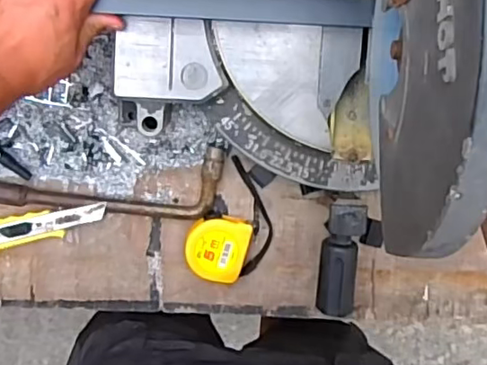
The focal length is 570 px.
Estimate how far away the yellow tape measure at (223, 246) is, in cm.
62.9
